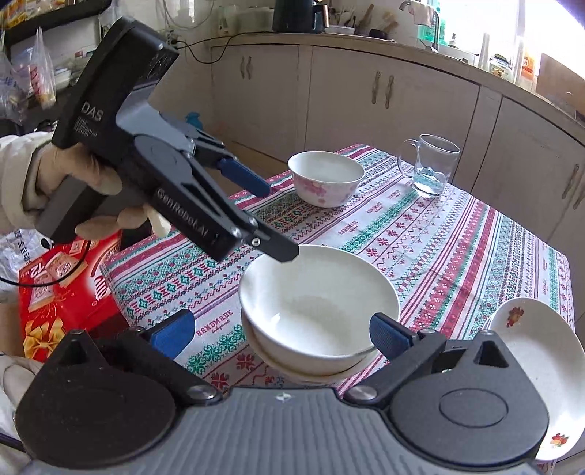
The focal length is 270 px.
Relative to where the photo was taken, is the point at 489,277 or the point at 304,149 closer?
the point at 489,277

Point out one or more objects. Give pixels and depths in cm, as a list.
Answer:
- nested white bowls (314,311): 21.8 cm
- red box (66,289): 40.3 cm

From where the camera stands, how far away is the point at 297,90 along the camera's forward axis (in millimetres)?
1166

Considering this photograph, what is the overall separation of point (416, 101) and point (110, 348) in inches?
43.03

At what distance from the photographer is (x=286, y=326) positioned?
0.209 metres

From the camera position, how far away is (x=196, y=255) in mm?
308

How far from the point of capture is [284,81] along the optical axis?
3.887ft

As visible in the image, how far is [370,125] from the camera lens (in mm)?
1013

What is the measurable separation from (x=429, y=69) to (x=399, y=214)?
29.50 inches

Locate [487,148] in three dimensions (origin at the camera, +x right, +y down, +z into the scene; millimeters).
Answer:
(711, -358, 704)

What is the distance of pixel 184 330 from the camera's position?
12.0cm

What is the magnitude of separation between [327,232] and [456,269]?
0.181 m

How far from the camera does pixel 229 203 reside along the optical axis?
0.156 m

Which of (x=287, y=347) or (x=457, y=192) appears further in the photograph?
(x=457, y=192)

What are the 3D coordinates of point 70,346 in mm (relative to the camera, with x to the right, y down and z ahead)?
(-70, 31, 65)

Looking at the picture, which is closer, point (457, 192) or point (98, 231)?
point (98, 231)

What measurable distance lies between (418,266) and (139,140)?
311mm

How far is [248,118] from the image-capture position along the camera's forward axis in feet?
4.949
